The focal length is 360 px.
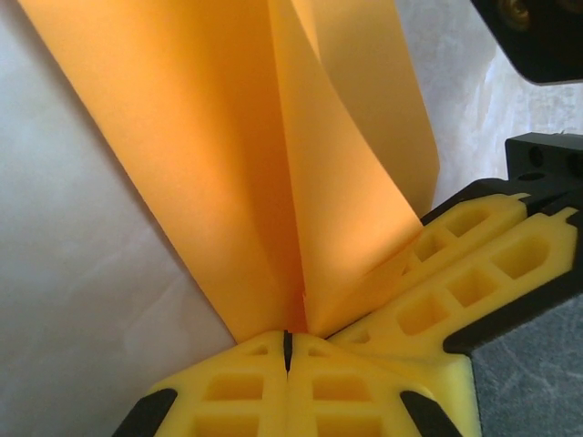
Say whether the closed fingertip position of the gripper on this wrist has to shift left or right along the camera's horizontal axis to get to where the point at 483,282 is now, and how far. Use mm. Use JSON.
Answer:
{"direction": "right", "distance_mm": 40}

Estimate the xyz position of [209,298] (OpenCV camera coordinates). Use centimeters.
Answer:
(-1.7, 1.7, 8.1)

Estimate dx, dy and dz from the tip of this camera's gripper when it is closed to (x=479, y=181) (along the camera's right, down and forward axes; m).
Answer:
(0.056, -0.046, 0.010)

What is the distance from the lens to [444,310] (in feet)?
0.241

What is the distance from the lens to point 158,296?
0.240 ft

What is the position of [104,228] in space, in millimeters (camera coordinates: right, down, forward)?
(-33, 1, 65)

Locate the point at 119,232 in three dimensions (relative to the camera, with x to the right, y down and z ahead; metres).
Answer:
(-0.031, 0.002, 0.067)

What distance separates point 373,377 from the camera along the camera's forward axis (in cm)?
6.9

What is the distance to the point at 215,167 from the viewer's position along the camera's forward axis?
0.077 meters

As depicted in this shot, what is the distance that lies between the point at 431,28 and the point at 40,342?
0.525ft

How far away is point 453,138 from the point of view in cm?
16.0

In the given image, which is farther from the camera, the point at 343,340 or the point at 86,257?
the point at 343,340

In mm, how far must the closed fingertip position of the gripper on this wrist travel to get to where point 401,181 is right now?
73

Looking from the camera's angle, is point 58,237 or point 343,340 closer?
point 58,237

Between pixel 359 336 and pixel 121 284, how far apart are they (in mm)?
53

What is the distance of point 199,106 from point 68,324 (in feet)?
0.156

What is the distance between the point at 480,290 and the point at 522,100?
8.04 inches

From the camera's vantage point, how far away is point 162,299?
2.91 inches

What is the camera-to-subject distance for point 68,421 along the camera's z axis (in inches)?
2.50

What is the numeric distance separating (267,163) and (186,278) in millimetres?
32

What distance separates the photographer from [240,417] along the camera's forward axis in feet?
0.192

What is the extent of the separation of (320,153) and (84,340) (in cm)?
5.9

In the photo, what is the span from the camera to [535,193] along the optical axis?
8.9 cm

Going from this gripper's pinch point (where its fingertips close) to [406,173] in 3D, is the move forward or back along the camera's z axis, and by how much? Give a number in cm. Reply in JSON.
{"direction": "forward", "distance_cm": 3.9}
